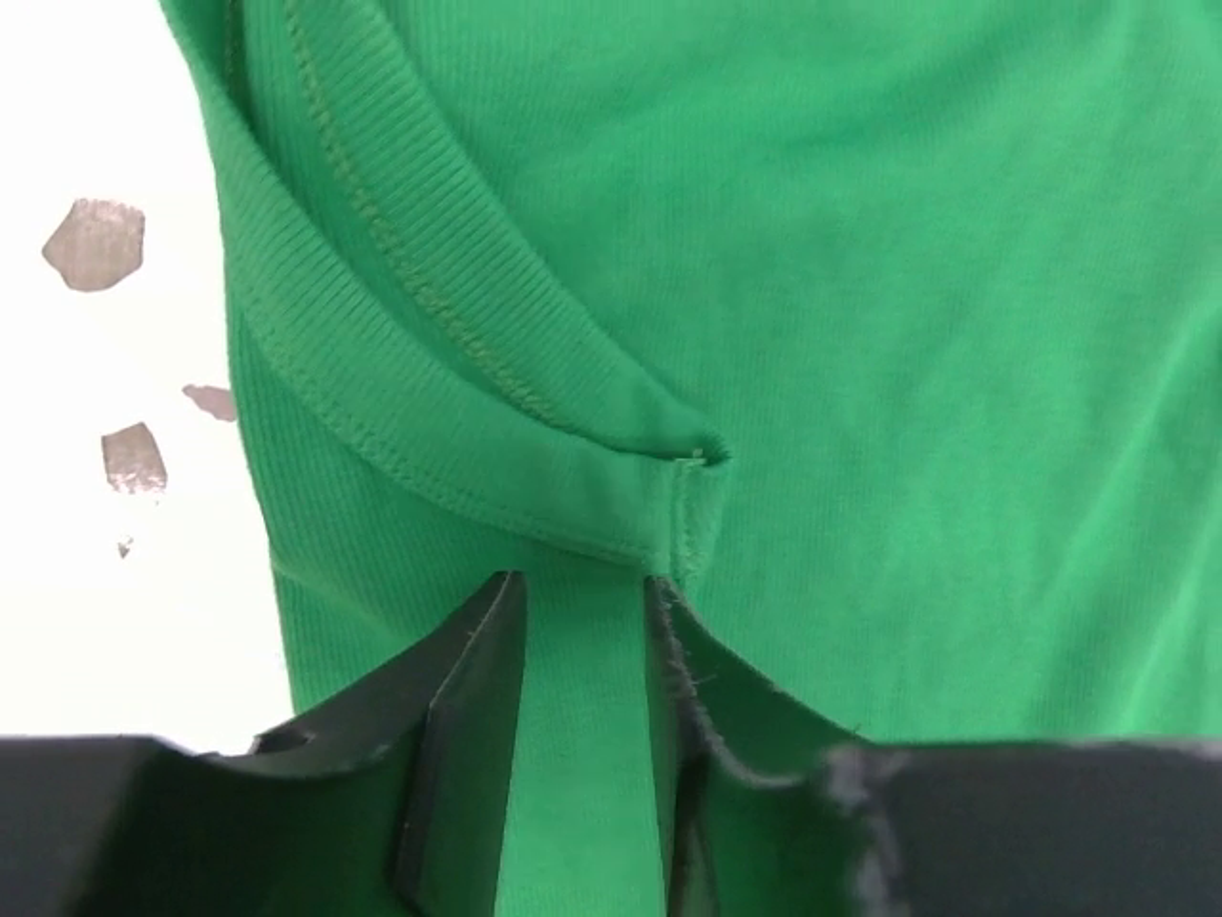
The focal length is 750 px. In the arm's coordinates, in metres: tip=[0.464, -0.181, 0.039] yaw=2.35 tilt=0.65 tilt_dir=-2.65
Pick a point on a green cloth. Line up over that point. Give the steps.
Green cloth: at (808, 310)
Where the gripper would land: (575, 572)
Gap right in the image ≈ 0.051 m
Gap up in the image ≈ 0.053 m
Image right, in the arm's axes = (cos(yaw), sin(yaw)) = (cos(2.35), sin(2.35)) = (-0.703, 0.711)
Image up, in the arm's axes = (-sin(yaw), cos(yaw)) = (-0.711, -0.703)
Move = gap right * image right + gap up * image up = 0.051 * (-0.703, 0.711) + 0.053 * (-0.711, -0.703) = (-0.074, -0.001) m
Target = tip + move = (0.464, -0.181) + (-0.074, -0.001) = (0.390, -0.182) m
Distance to move = sqrt((-0.074)^2 + (-0.001)^2) = 0.074 m
Lined up already (within 0.02 m)? 0.074 >= 0.02, so no
